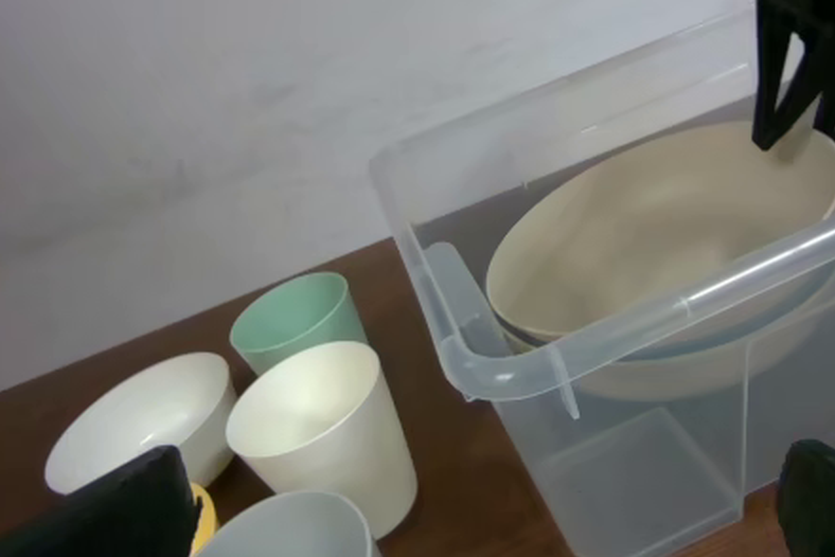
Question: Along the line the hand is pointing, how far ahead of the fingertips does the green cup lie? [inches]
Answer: 10.9

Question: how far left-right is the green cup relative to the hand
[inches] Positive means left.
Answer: 4.8

